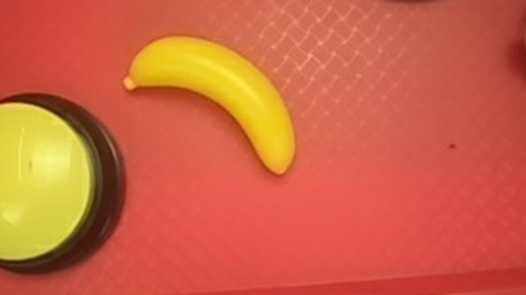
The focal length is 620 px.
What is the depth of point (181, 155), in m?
0.30
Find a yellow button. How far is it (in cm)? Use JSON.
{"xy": [21, 180], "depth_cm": 27.0}
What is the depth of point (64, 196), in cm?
27.3
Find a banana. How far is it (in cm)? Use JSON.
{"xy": [217, 96], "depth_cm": 28.7}
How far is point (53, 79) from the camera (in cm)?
30.3
